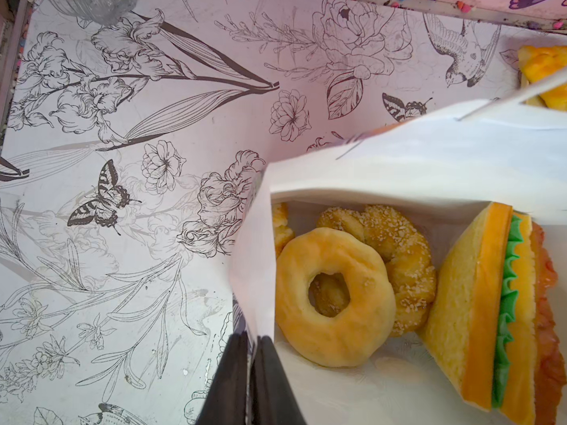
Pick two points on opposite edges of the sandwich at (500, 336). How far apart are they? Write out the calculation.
Real span ≈ 12.8 cm
Endpoints: (477, 406), (538, 225)
Span in pixels = √((538 - 477)² + (406 - 225)²) = 191 px
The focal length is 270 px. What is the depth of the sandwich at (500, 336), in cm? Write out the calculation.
Depth = focal length × real span / span in pixels = 270 × 12.8 / 191 = 18.1 cm
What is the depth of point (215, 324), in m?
0.329
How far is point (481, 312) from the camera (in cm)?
18.8
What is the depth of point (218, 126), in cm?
35.0
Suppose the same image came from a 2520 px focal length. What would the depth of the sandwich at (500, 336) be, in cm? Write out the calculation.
Depth = focal length × real span / span in pixels = 2520 × 12.8 / 191 = 168.9 cm
